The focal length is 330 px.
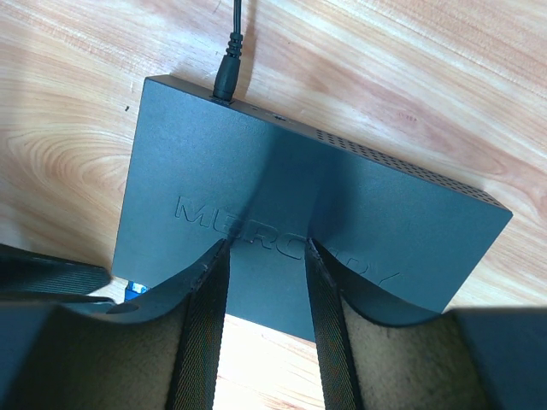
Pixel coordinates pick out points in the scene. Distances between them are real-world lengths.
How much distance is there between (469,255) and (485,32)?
0.302 ft

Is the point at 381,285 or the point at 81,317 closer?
the point at 81,317

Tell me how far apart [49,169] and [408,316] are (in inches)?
7.53

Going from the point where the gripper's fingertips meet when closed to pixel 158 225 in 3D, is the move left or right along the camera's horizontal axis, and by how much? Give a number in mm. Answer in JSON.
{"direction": "left", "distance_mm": 50}

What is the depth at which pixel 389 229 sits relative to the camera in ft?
0.462

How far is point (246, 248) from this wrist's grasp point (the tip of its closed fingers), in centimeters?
1.0

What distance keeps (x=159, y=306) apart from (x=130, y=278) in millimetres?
99

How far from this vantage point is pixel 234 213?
14.5cm

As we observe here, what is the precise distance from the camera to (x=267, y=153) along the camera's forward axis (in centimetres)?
13.3

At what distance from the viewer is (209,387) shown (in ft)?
0.318

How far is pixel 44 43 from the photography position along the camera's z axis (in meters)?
0.148

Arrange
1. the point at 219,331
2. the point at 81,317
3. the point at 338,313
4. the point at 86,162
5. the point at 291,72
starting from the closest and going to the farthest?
the point at 81,317, the point at 338,313, the point at 219,331, the point at 291,72, the point at 86,162

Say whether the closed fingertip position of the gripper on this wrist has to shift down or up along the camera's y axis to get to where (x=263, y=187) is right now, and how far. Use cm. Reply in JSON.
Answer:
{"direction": "up", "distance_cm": 2.7}

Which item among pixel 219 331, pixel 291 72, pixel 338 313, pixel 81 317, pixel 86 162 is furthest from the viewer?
pixel 86 162

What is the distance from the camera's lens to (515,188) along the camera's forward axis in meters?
0.154

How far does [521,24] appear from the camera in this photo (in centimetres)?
12.9

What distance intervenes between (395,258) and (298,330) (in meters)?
0.061

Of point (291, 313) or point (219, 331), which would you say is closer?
point (219, 331)

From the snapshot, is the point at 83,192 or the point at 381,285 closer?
the point at 381,285

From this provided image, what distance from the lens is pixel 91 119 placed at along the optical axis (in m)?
0.160

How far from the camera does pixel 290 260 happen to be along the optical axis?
0.151 metres

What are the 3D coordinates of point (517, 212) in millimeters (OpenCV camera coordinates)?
(120, 4, 159)

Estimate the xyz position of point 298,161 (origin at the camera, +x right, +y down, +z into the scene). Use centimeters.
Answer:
(1.2, -1.7, 13.3)

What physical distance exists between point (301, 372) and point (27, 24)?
0.240 meters

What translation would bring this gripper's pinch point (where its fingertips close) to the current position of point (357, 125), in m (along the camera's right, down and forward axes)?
(0.041, -0.056, 0.001)

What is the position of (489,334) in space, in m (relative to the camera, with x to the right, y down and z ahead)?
(0.022, 0.013, 0.033)

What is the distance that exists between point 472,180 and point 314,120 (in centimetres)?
8.0
